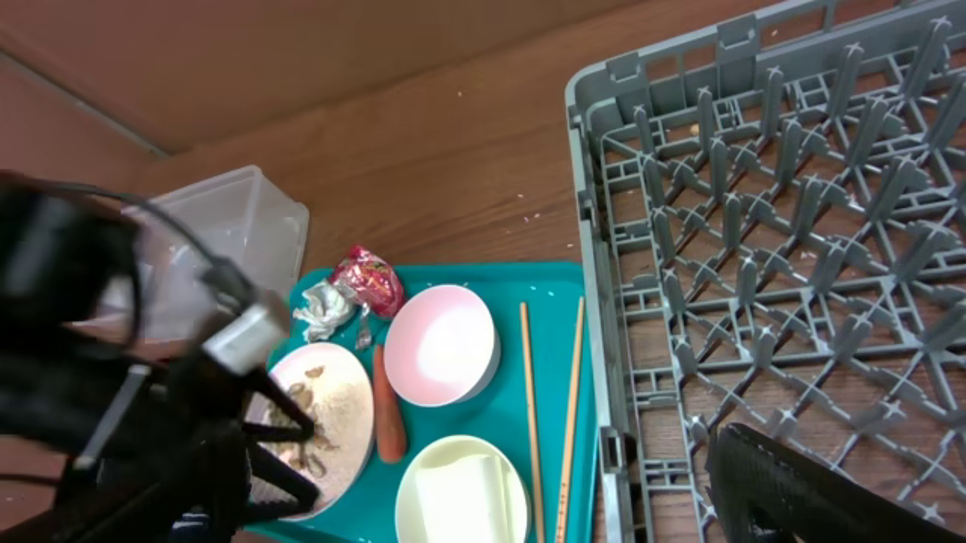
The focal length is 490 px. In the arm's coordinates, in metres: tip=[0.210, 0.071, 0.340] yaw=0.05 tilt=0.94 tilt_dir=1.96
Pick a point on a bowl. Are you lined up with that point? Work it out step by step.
Bowl: pixel (441, 340)
Where the gripper would land if lowered straight down: (658, 485)
Gap right in the image ≈ -0.198 m
Gap up in the image ≈ 0.139 m
Image right, in the arm's axes = (cos(yaw), sin(yaw)) = (cos(0.05), sin(0.05)) = (0.999, 0.050)
Image up, in the arm's axes = (-sin(yaw), cos(yaw)) = (-0.050, 0.999)
Move = gap right × image right + gap up × image up = -0.198 × (0.999, 0.050) + 0.139 × (-0.050, 0.999) = (-0.205, 0.129) m
Goal = tip + move = (0.210, 0.071) + (-0.205, 0.129) = (0.005, 0.200) m
Length of the move = √((-0.205)² + 0.129²) = 0.242 m
Lined up (within 0.02 m)? 0.242 ≥ 0.02, so no
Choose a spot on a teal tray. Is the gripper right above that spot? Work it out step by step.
Teal tray: pixel (545, 285)
Where the gripper would land if lowered straight down: (658, 485)
Gap right in the image ≈ -0.086 m
Gap up in the image ≈ 0.187 m
Image right, in the arm's axes = (cos(yaw), sin(yaw)) = (cos(0.05), sin(0.05)) = (0.999, 0.050)
Image up, in the arm's axes = (-sin(yaw), cos(yaw)) = (-0.050, 0.999)
Move = gap right × image right + gap up × image up = -0.086 × (0.999, 0.050) + 0.187 × (-0.050, 0.999) = (-0.095, 0.183) m
Goal = tip + move = (0.210, 0.071) + (-0.095, 0.183) = (0.115, 0.254) m
Length of the move = √((-0.095)² + 0.183²) = 0.206 m
Lined up (within 0.02 m)? 0.206 ≥ 0.02, so no
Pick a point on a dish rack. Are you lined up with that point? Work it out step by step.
Dish rack: pixel (817, 326)
Where the gripper would land if lowered straight down: (658, 485)
Gap right in the image ≈ 0.132 m
Gap up in the image ≈ 0.112 m
Image right, in the arm's axes = (cos(yaw), sin(yaw)) = (cos(0.05), sin(0.05)) = (0.999, 0.050)
Image up, in the arm's axes = (-sin(yaw), cos(yaw)) = (-0.050, 0.999)
Move = gap right × image right + gap up × image up = 0.132 × (0.999, 0.050) + 0.112 × (-0.050, 0.999) = (0.126, 0.118) m
Goal = tip + move = (0.210, 0.071) + (0.126, 0.118) = (0.336, 0.189) m
Length of the move = √(0.126² + 0.118²) = 0.173 m
Lined up (within 0.02 m)? 0.173 ≥ 0.02, so no
